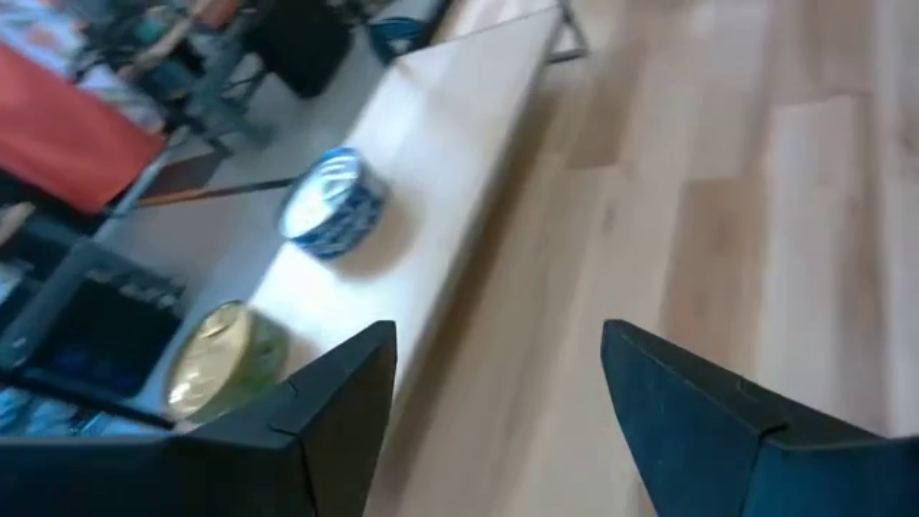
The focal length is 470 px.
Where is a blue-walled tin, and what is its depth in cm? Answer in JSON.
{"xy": [333, 201], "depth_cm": 33.4}
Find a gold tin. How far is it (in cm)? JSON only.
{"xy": [223, 358], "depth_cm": 30.4}
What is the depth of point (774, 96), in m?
0.272
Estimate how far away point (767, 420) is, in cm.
6.1
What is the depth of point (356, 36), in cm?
353.6
